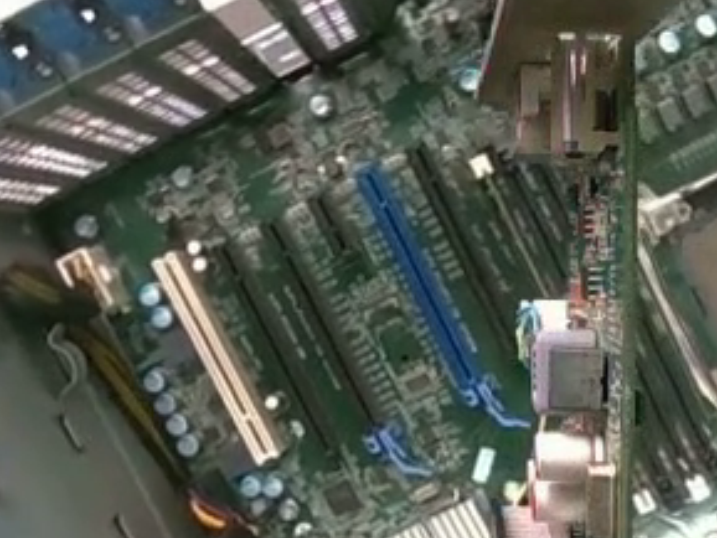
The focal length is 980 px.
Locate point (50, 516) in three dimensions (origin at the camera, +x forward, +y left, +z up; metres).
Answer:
(0.296, 0.090, -0.074)

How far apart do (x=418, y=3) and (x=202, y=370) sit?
0.527ft

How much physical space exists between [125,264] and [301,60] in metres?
0.103

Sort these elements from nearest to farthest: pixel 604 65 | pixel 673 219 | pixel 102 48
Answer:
pixel 604 65, pixel 102 48, pixel 673 219

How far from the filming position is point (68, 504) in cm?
31.0

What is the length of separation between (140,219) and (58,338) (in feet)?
0.204

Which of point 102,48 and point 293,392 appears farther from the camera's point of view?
point 293,392

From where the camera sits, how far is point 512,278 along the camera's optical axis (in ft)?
1.211

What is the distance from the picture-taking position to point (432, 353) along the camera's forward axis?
1.230 ft

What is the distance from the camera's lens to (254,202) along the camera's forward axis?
0.383 metres

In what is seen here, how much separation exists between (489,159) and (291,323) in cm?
9.8

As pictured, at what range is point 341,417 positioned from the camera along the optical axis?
379 millimetres

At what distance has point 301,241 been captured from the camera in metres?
0.381

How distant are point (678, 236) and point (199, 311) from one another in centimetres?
18.1

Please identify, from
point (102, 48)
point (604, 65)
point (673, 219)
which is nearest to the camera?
point (604, 65)

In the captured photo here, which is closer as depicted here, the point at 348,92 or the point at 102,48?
the point at 102,48

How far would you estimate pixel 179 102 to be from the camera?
1.127ft

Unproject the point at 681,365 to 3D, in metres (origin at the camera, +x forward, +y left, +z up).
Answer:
(0.362, -0.124, -0.037)

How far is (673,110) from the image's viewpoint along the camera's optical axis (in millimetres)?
358

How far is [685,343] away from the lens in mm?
361

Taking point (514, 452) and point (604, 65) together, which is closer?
point (604, 65)

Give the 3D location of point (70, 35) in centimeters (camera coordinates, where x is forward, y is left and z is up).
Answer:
(26.9, 7.3, 5.9)
